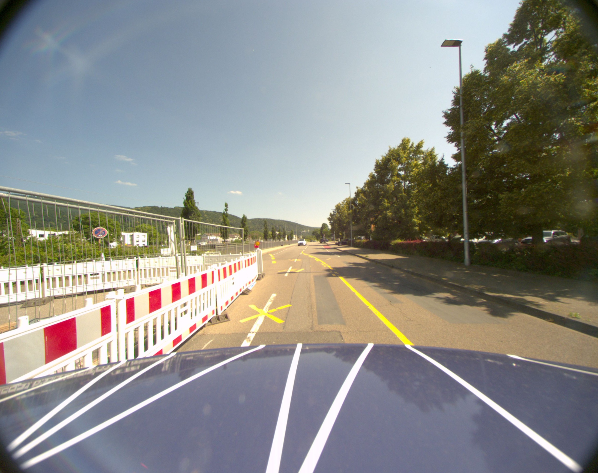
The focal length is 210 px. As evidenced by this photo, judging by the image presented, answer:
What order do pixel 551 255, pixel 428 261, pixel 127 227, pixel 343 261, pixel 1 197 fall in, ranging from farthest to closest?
pixel 1 197
pixel 343 261
pixel 428 261
pixel 551 255
pixel 127 227

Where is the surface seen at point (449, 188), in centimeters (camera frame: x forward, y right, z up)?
(1045, 744, 251)

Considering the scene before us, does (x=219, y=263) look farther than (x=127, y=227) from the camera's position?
Yes

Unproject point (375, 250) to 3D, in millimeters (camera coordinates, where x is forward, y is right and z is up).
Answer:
(22229, 7990, -1251)

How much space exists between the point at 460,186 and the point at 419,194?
9.07ft

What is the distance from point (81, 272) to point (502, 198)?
47.9 feet

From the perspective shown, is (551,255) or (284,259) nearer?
(551,255)

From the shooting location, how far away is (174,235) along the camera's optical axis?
12.2ft

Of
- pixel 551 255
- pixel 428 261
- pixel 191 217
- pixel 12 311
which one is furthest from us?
pixel 191 217

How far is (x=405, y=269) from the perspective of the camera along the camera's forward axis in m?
10.3

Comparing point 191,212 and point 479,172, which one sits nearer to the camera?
point 479,172

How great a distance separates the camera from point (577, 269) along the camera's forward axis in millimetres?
5820

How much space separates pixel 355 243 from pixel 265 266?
69.5 feet

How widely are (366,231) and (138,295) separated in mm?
29477

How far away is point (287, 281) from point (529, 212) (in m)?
9.12

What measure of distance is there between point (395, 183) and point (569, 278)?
16890 millimetres

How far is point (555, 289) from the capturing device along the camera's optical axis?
5.90m

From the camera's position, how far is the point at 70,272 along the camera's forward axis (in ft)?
21.2

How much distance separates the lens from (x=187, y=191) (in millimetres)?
17490

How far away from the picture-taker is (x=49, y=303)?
20.2 feet

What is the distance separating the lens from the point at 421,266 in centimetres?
1083

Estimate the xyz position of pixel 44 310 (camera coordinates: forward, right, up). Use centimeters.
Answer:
(578, -704, -197)

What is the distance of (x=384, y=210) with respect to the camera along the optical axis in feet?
66.3
